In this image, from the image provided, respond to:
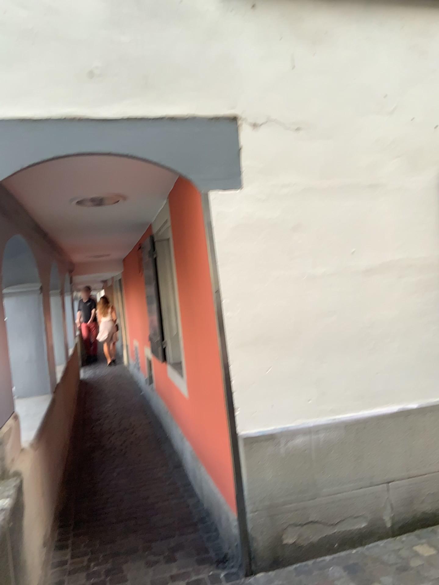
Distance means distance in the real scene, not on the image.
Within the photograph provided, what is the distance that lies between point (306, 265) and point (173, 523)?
6.06ft

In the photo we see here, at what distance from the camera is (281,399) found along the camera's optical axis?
2.57 meters

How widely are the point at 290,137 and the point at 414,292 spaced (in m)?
1.12

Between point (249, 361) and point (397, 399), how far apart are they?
90cm

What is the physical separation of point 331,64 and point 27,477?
106 inches

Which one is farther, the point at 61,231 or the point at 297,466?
the point at 61,231

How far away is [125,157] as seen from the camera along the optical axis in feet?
8.29

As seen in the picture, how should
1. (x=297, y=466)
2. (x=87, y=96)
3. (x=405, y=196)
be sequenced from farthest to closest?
(x=405, y=196)
(x=297, y=466)
(x=87, y=96)

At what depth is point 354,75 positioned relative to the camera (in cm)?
271

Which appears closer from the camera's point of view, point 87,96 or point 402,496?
point 87,96

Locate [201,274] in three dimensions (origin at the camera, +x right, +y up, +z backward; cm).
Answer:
(-10, 9, -264)

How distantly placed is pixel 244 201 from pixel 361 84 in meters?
0.95

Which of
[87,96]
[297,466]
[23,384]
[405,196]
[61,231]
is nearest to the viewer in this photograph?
[87,96]

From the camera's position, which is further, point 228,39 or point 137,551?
point 137,551

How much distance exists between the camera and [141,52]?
2.45 m

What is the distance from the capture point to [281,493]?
2.53 metres

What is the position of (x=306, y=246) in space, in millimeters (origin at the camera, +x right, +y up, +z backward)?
(466, 239, -2652)

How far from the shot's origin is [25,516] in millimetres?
2213

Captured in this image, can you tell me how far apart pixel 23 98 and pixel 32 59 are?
0.19 m

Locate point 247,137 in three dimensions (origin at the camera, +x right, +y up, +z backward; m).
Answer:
(0.14, 0.81, -2.59)

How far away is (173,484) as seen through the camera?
12.4 feet

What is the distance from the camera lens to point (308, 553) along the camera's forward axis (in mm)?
2559

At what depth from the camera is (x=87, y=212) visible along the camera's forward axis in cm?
388
